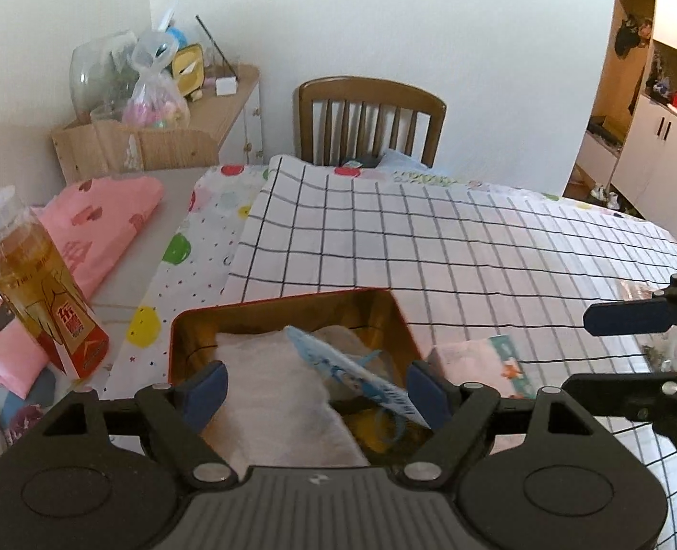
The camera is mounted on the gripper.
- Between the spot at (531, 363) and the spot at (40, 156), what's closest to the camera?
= spot at (531, 363)
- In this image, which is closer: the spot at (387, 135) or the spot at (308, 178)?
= spot at (308, 178)
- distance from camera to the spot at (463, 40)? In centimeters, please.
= 94.6
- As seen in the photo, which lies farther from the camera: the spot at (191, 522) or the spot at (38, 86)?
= spot at (38, 86)
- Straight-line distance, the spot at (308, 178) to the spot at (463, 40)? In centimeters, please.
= 88.7
